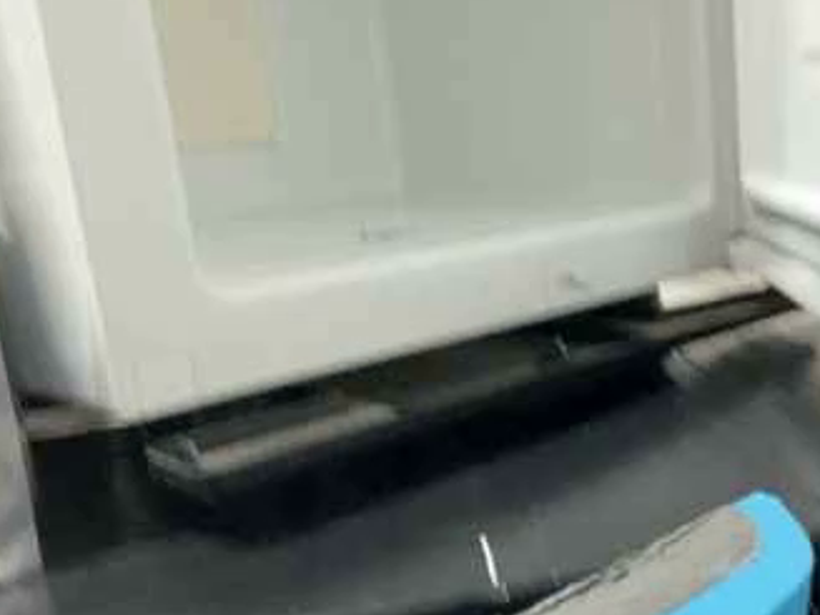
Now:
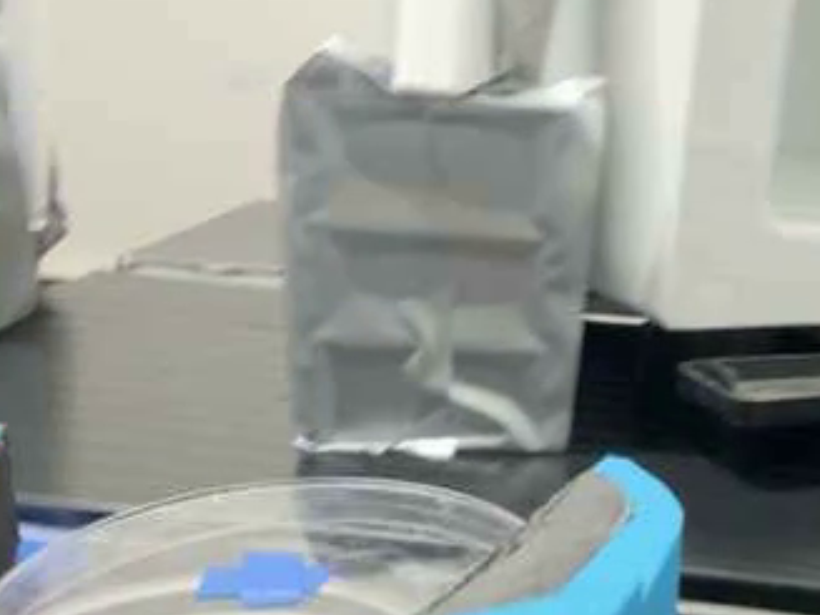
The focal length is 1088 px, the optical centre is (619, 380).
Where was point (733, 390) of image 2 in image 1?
[199, 464]
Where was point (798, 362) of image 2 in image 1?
[285, 416]
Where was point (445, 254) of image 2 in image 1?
out of view
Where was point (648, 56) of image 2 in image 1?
[29, 154]
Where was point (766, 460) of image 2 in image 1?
[264, 520]
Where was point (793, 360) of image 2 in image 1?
[279, 415]
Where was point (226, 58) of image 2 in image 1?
out of view
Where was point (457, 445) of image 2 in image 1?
out of view
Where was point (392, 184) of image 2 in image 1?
out of view
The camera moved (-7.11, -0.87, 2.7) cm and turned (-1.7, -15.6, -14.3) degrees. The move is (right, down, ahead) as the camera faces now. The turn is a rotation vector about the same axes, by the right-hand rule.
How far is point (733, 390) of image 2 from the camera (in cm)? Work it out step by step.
Match in image 1: (199, 464)
Lens distortion: small
Without the rotation = (199, 464) rotated by (1.7, 15.6, 14.3) degrees = (508, 363)
Shift in x = 508 − 733 = -225 px
Pixels from centre = 508 − 619 = -111 px
Depth = (focal length × move right − pixels from centre × move ahead) / shift = (1088 × (-7.11) − (-111) × 2.7) / (-225) = (-7735.68 − (-299.7)) / (-225) = -7435.98 / (-225) = 33.0 cm
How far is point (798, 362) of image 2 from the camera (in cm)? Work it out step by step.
Match in image 1: (285, 416)
Lens distortion: small
Without the rotation = (285, 416) rotated by (1.7, 15.6, 14.3) degrees = (594, 339)
Shift in x = 594 − 798 = -204 px
Pixels from centre = 594 − 619 = -25 px
Depth = (focal length × move right − pixels from centre × move ahead) / shift = (1088 × (-7.11) − (-25) × 2.7) / (-204) = (-7735.68 − (-67.5)) / (-204) = -7668.18 / (-204) = 37.6 cm
